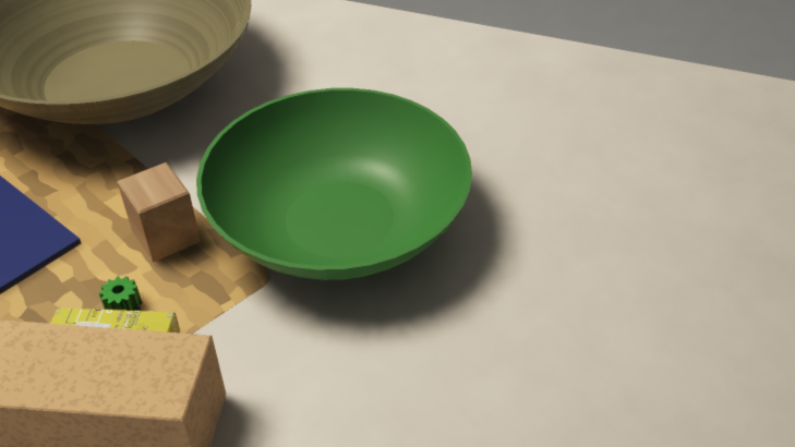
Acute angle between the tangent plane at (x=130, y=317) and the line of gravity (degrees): 90°
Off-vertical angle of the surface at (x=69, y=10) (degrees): 47°
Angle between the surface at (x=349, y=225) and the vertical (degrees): 90°
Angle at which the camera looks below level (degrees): 45°
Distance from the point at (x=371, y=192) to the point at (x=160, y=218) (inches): 5.6 inches
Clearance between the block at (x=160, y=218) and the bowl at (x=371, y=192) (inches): 0.2 inches
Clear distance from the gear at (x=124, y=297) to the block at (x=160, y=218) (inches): 1.0 inches
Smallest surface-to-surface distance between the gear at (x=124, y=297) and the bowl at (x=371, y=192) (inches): 2.2 inches
